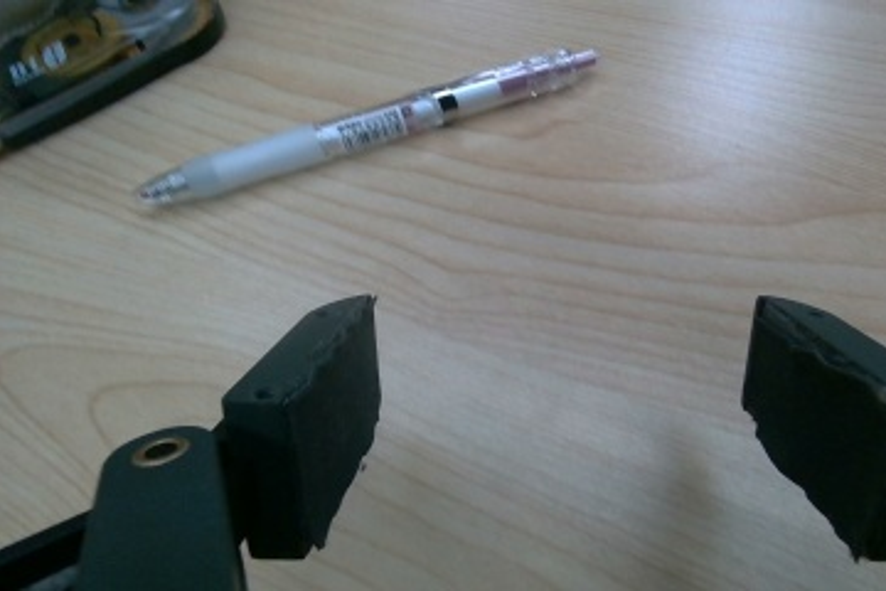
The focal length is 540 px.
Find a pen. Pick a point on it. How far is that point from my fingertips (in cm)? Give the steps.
Where the fingertips would meet: pixel (559, 336), depth: about 11.2 cm
Pen: pixel (303, 146), depth: about 16.0 cm
Forward = object depth - fingertip depth = 16.0 - 11.2 = 4.8 cm
Right of the fingertips: about -7.3 cm
Down from the fingertips: about -5.3 cm
Total distance = sqrt(forward^2 + right^2 + down^2) = sqrt(4.8^2 + (-7.3)^2 + (-5.3)^2) = 10.2 cm
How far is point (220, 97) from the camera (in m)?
0.184
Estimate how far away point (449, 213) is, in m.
0.156
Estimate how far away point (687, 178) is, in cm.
16.2
